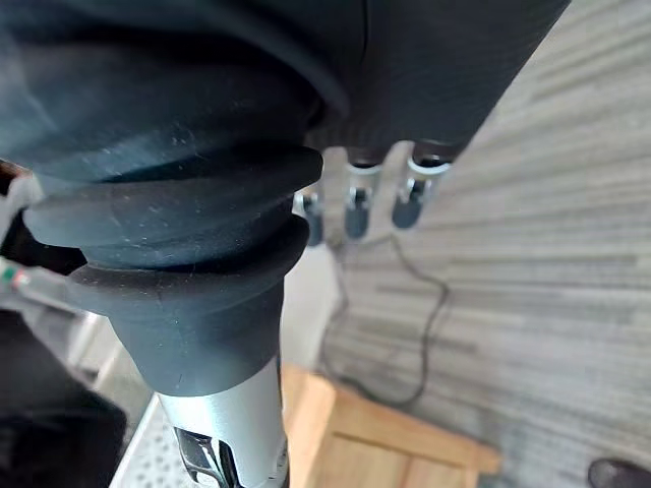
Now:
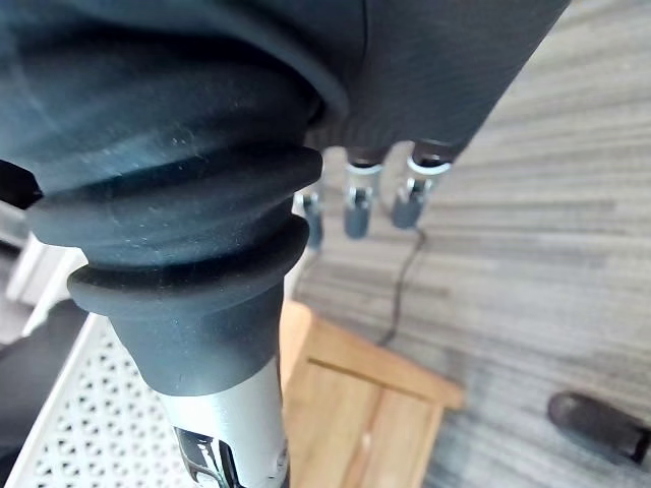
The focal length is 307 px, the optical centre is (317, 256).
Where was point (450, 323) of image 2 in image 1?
[479, 381]
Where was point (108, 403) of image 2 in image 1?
[161, 479]
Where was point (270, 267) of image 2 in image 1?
on the gripper
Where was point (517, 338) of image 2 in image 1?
[550, 398]
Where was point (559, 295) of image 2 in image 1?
[590, 352]
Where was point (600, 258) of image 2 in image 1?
[627, 314]
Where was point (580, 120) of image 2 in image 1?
[592, 176]
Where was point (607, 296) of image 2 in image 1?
[638, 354]
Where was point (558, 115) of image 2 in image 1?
[570, 171]
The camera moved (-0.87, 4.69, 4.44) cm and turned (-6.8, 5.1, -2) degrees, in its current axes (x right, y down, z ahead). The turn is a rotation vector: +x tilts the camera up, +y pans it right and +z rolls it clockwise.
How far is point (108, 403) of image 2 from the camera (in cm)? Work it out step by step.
Match in image 1: (161, 479)
Lens distortion: small
With the camera's turn undone = (161, 479) rotated by (6.8, -5.1, 2) degrees = (131, 431)
Parallax in y = 431 - 403 = 28 px
Pixels from centre = 431 - 256 = 175 px
Depth = (focal length * move down - pixels from centre * move ahead) / parallax = (307 * 4.69 - 175 * 4.44) / 28 = (1439.83 - 777) / 28 = 662.83 / 28 = 23.7 cm
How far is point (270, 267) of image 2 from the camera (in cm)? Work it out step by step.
Match in image 1: it moves with the camera, so can't triangulate
Depth ≈ 6.4 cm
